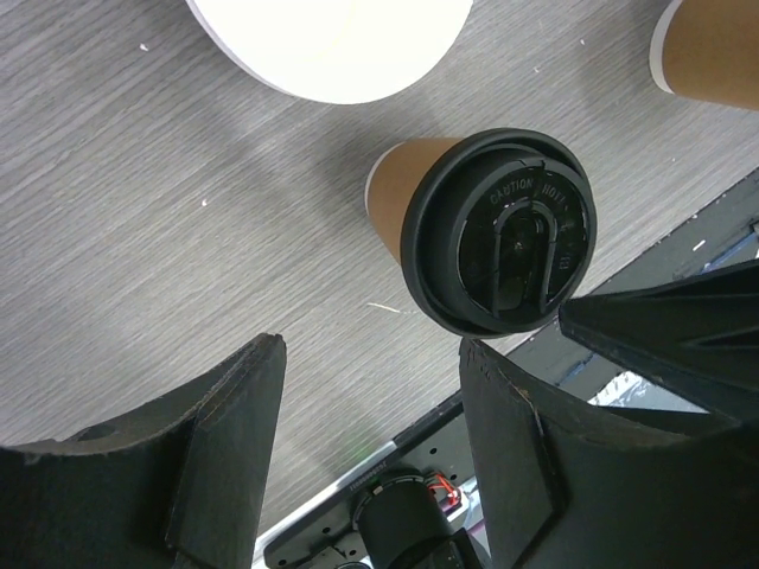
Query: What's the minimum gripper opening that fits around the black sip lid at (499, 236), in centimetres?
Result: 8.1 centimetres.
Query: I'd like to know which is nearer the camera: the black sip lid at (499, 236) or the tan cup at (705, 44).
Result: The black sip lid.
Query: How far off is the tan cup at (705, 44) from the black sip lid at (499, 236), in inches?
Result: 7.4 inches.
